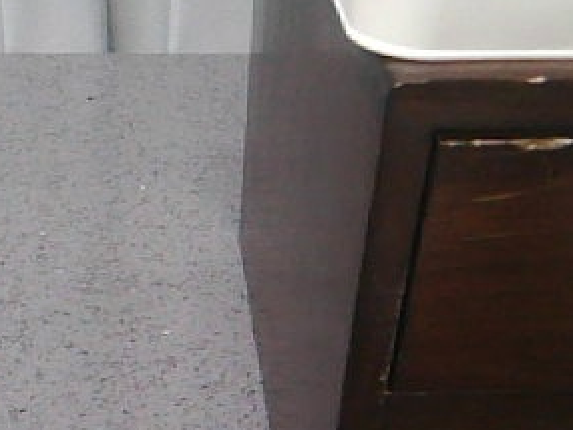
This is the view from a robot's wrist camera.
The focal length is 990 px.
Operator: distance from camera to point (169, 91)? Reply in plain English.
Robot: 69.2cm from the camera.
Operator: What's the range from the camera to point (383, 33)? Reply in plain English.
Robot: 23.4cm, roughly.
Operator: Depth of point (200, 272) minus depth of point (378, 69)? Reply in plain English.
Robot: 28.1cm more distance.
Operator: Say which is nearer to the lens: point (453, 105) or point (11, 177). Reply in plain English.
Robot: That would be point (453, 105).
